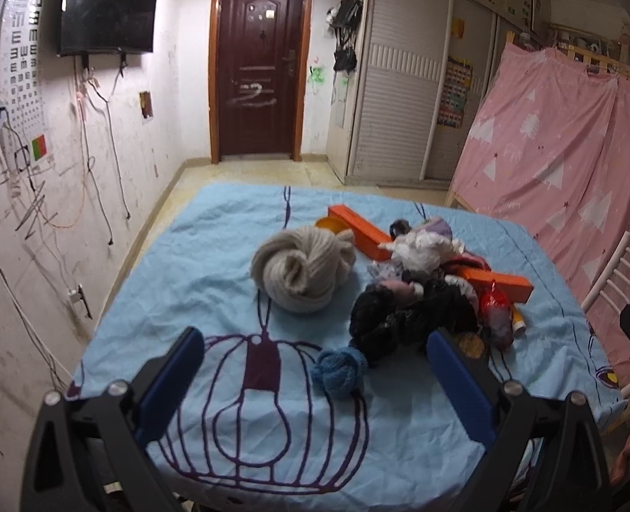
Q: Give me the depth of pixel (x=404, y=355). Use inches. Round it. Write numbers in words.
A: Eight inches
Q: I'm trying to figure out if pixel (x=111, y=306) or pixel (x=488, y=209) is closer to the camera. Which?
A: Pixel (x=111, y=306)
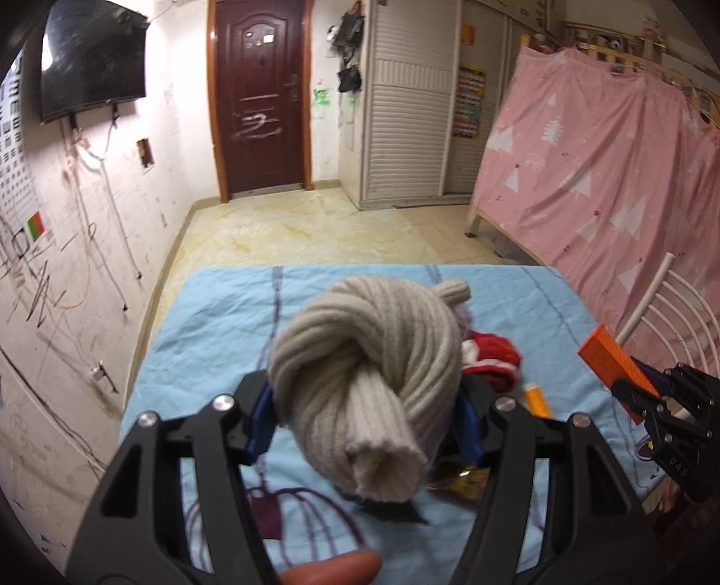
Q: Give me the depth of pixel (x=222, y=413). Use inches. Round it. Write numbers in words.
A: Three inches
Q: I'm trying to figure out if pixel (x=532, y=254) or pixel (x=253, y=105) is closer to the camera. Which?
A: Pixel (x=532, y=254)
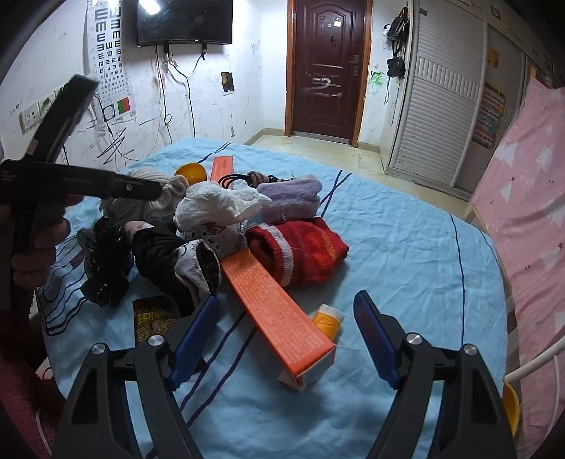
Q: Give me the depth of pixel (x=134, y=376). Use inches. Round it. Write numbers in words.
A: Two inches
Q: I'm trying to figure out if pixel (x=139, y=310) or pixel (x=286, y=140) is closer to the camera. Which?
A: Pixel (x=139, y=310)
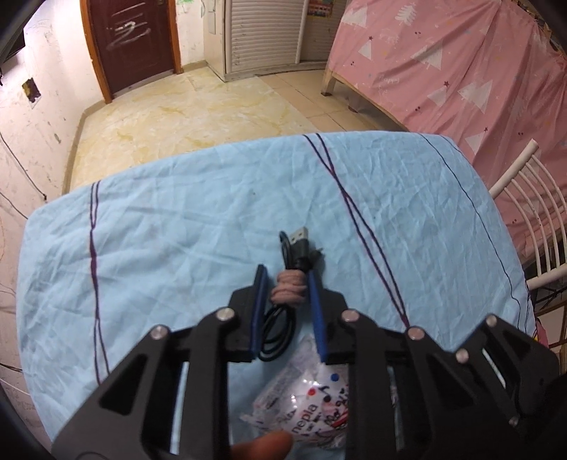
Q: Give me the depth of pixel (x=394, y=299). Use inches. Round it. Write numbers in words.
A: Five inches
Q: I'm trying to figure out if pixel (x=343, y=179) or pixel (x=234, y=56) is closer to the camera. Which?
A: Pixel (x=343, y=179)
